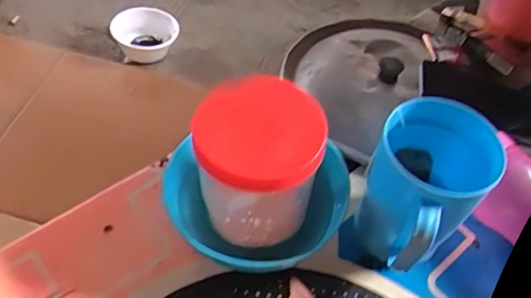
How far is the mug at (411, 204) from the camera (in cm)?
43.0
